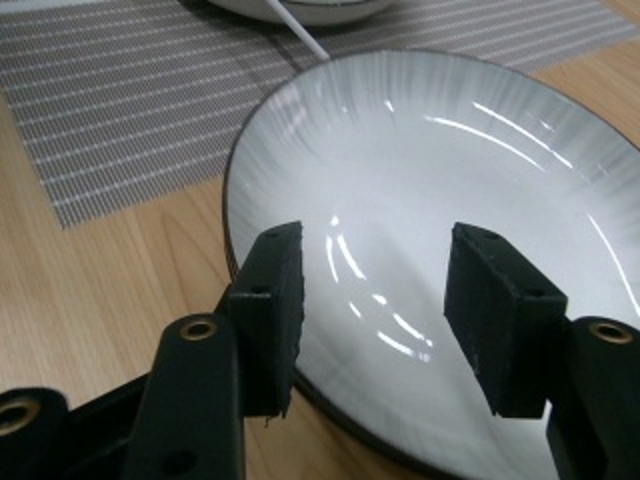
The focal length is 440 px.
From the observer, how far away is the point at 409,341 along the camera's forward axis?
15.6 centimetres

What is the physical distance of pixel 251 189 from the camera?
6.02 inches

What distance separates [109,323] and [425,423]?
0.109 metres

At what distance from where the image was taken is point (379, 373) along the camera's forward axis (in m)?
0.143

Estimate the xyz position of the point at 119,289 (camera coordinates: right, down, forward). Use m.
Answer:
(-0.072, 0.018, 0.158)

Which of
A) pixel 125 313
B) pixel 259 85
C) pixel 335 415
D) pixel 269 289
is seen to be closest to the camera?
pixel 269 289

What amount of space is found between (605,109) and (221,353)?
31.1 centimetres

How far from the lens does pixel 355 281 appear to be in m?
0.165

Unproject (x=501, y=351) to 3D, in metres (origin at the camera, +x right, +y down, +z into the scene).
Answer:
(0.032, 0.020, 0.075)

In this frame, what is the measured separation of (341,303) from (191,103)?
13.1cm

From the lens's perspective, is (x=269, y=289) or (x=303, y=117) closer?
(x=269, y=289)

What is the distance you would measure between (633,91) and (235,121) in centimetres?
27.8

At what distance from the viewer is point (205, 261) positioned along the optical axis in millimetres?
170

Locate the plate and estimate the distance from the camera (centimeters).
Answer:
(511, 181), 20.3 centimeters

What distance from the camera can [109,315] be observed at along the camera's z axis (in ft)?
0.500

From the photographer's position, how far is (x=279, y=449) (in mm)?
136

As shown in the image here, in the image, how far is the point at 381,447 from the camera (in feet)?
0.340

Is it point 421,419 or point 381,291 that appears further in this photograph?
point 381,291
